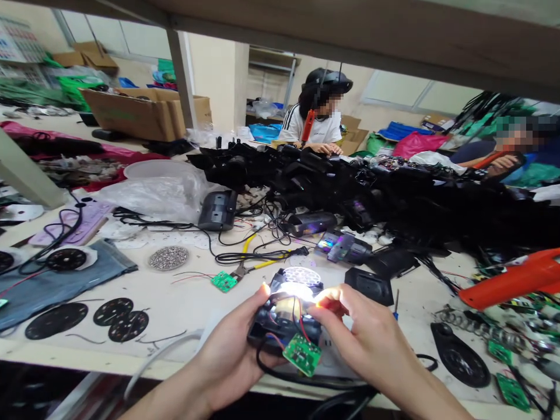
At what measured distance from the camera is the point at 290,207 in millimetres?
531

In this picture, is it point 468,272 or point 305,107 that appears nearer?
point 468,272

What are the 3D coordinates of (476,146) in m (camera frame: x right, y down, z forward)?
(1.697, -0.728, 1.560)

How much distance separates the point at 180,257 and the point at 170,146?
2.286ft

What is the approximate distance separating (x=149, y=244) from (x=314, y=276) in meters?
0.35

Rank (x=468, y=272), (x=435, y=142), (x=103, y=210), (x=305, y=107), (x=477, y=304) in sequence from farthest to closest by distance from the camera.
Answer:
(x=435, y=142) → (x=305, y=107) → (x=468, y=272) → (x=103, y=210) → (x=477, y=304)

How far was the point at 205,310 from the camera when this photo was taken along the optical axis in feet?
0.99

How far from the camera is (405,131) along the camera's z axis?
2.16 metres

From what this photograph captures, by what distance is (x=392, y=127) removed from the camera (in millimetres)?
2441

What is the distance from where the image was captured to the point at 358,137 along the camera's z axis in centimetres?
281.2

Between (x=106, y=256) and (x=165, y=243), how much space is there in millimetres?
95

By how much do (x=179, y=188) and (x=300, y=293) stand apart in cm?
31.6

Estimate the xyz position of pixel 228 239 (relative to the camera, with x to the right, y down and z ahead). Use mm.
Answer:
(-120, 91, 435)

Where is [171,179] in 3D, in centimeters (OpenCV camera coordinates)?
(-20.4, -7.7, 34.8)

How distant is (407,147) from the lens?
2.13m

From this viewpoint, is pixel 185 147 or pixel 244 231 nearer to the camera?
pixel 244 231

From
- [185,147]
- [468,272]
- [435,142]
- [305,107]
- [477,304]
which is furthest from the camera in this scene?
[435,142]

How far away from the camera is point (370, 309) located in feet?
0.60

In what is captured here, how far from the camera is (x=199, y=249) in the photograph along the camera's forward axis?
400mm

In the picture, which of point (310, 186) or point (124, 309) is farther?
point (310, 186)

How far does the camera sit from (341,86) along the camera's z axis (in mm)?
882

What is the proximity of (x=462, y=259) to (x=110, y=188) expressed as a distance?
0.86 metres

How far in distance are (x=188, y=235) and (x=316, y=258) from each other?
301 mm
